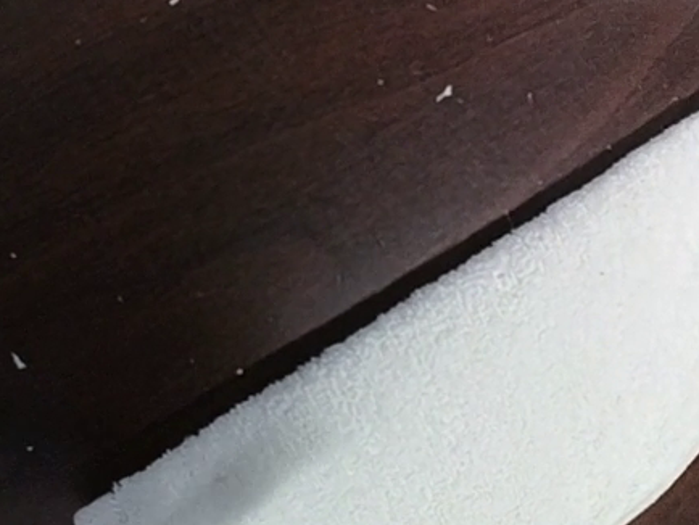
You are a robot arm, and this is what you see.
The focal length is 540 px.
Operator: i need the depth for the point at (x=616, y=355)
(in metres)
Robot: 0.162
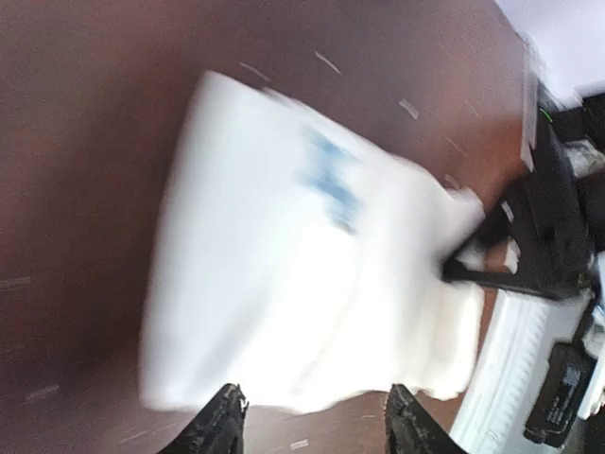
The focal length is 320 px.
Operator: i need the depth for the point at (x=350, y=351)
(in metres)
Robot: 0.166
